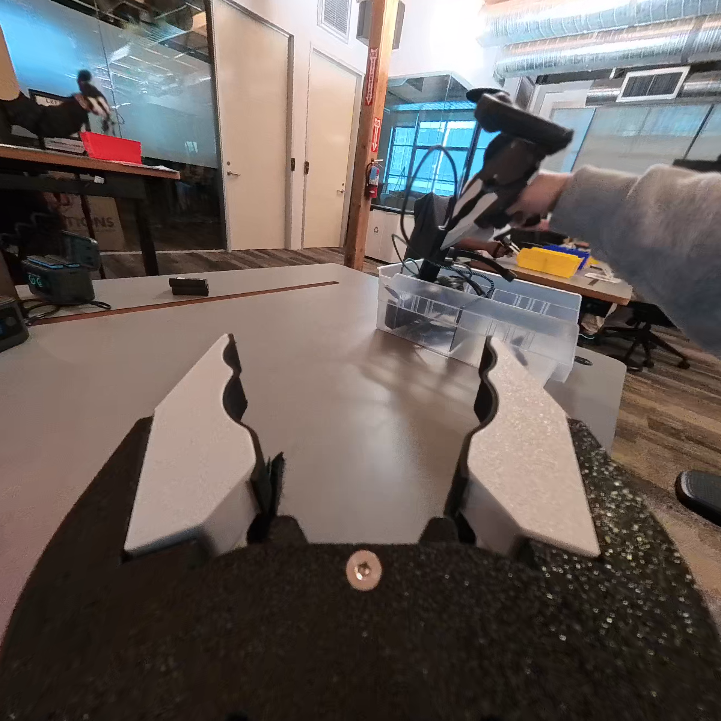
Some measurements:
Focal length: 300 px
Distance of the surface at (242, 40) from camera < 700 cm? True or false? True.
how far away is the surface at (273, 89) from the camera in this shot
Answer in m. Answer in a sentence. From the viewpoint of this photo, the surface at (273, 89) is 3.614 m away.
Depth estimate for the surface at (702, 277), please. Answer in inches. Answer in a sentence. In camera coordinates, the surface at (702, 277) has a depth of 11.9 in.
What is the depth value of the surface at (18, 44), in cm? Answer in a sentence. The surface at (18, 44) is at a depth of 227.2 cm.
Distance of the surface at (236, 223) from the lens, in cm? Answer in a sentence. Relative to the camera, the surface at (236, 223) sits at a depth of 394.8 cm.
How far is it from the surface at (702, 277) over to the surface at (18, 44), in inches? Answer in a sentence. The real-world distance between the surface at (702, 277) and the surface at (18, 44) is approximately 165.2 in.
